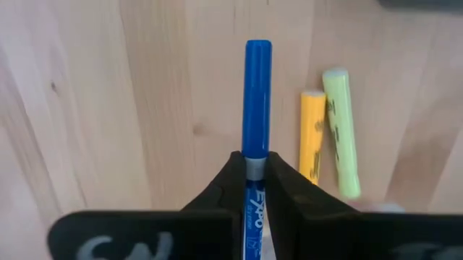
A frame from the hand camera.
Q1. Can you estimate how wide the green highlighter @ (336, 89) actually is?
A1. around 1.7 cm

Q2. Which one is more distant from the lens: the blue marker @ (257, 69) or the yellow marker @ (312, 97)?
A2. the yellow marker

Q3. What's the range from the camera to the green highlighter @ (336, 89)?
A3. around 17.8 cm

